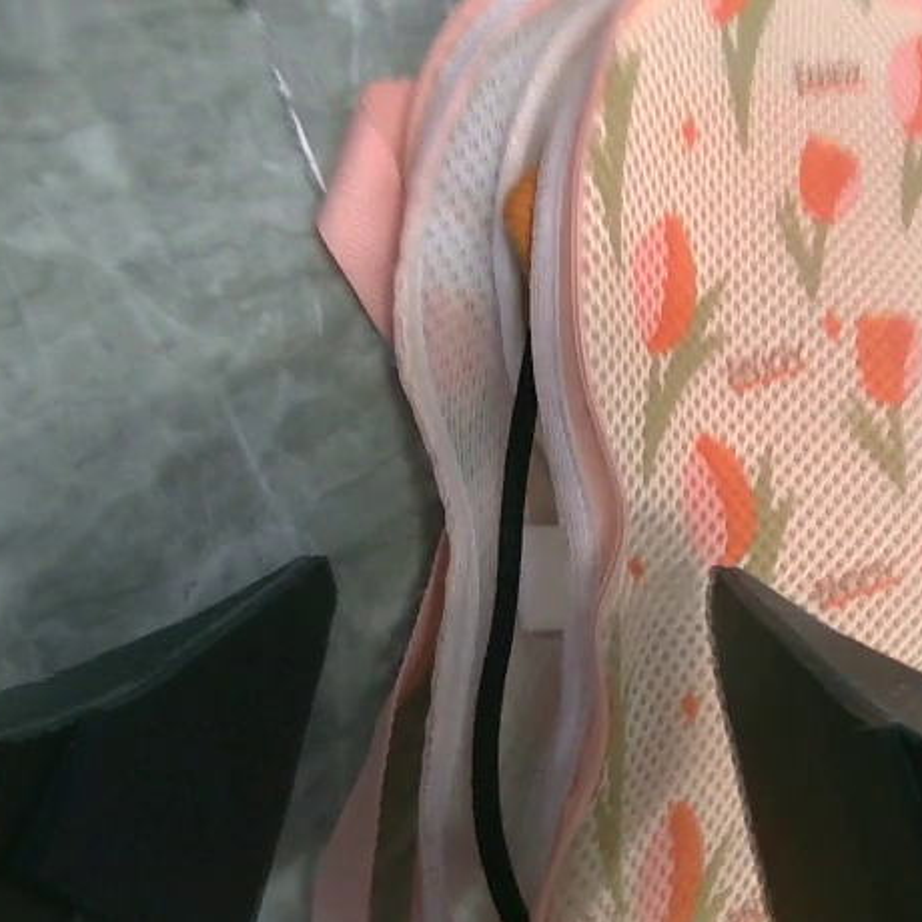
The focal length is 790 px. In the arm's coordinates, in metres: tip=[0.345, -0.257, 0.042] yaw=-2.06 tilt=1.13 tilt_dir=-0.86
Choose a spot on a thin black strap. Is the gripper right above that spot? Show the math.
Thin black strap: at (506, 662)
Spot straight below the gripper: (493, 579)
Error right in the image ≈ 0.002 m
Error up in the image ≈ -0.017 m
Image right, in the arm's axes = (cos(yaw), sin(yaw)) = (cos(-2.06), sin(-2.06)) = (-0.470, -0.883)
Image up, in the arm's axes = (-sin(yaw), cos(yaw)) = (0.883, -0.470)
Move = error right × image right + error up × image up = 0.002 × (-0.470, -0.883) + (-0.017) × (0.883, -0.470) = (-0.016, 0.006) m
New position = tip + move = (0.345, -0.257) + (-0.016, 0.006) = (0.329, -0.251) m
Distance to move = √((-0.016)² + 0.006²) = 0.017 m
Lined up (within 0.02 m)? 0.017 < 0.02, so yes
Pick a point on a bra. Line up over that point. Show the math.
Bra: at (522, 207)
Spot straight below the gripper: (493, 579)
Error right in the image ≈ -0.008 m (measured parallel to the ground, though from here the point appears right of the landing spot)
Error up in the image ≈ 0.067 m
Image right, in the arm's axes = (cos(yaw), sin(yaw)) = (cos(-2.06), sin(-2.06)) = (-0.470, -0.883)
Image up, in the arm's axes = (-sin(yaw), cos(yaw)) = (0.883, -0.470)
Move = error right × image right + error up × image up = -0.008 × (-0.470, -0.883) + 0.067 × (0.883, -0.470) = (0.063, -0.024) m
New position = tip + move = (0.345, -0.257) + (0.063, -0.024) = (0.408, -0.281) m
Distance to move = √(0.063² + (-0.024)²) = 0.067 m
Lined up before the move (within 0.02 m)? 0.067 ≥ 0.02, so no
